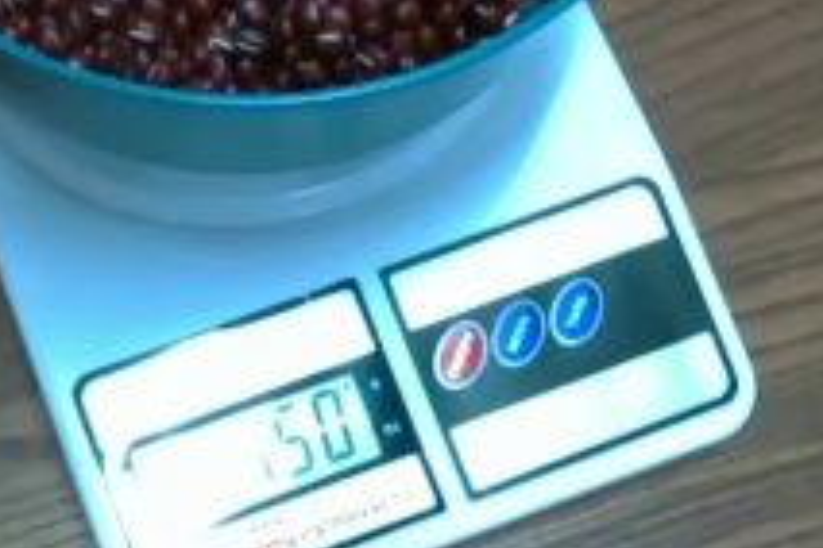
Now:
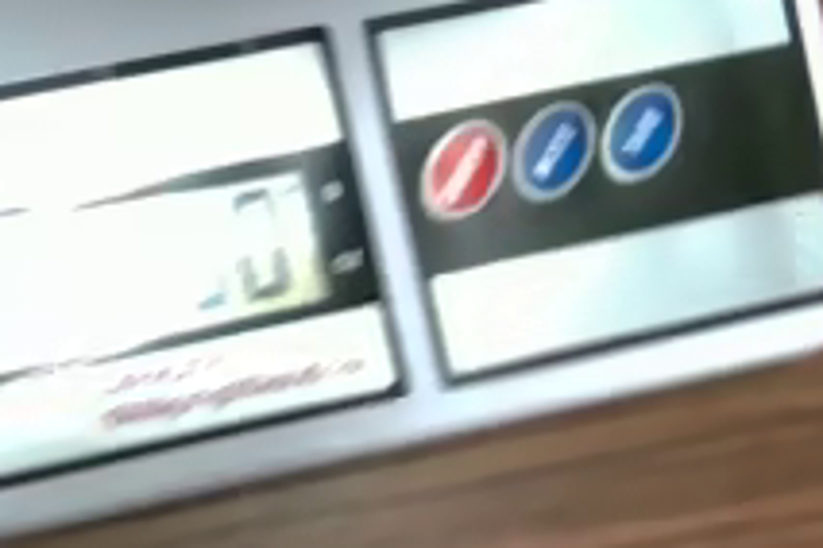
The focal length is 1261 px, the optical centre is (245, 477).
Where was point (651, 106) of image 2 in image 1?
[580, 293]
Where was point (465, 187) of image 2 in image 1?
[463, 366]
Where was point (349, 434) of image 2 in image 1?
[414, 540]
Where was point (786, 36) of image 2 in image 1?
[665, 232]
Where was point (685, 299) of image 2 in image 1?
[626, 416]
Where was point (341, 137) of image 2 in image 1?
[376, 347]
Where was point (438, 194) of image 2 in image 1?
[445, 374]
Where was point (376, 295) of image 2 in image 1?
[415, 446]
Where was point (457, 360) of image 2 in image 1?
[477, 481]
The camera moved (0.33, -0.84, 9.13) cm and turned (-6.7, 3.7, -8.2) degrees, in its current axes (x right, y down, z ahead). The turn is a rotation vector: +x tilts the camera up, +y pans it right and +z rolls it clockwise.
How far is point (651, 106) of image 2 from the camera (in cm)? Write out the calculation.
Same point in image 1: (580, 293)
Lens distortion: small
Without the rotation = (580, 293) rotated by (6.7, -3.7, 8.2) degrees = (534, 188)
Disparity in x = 534 - 651 = -117 px
Pixels from centre = 534 - 245 = 289 px
Depth = (focal length * move right - pixels from centre * move ahead) / disparity = (1261 * 0.33 - 289 * 9.13) / (-117) = (416.13 - 2638.57) / (-117) = -2222.44 / (-117) = 19.0 cm
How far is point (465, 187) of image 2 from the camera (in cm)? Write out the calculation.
Same point in image 1: (463, 366)
Lens distortion: small
Without the rotation = (463, 366) rotated by (6.7, -3.7, 8.2) degrees = (407, 244)
Disparity in x = 407 - 465 = -58 px
Pixels from centre = 407 - 245 = 162 px
Depth = (focal length * move right - pixels from centre * move ahead) / disparity = (1261 * 0.33 - 162 * 9.13) / (-58) = (416.13 - 1479.06) / (-58) = -1062.93 / (-58) = 18.3 cm
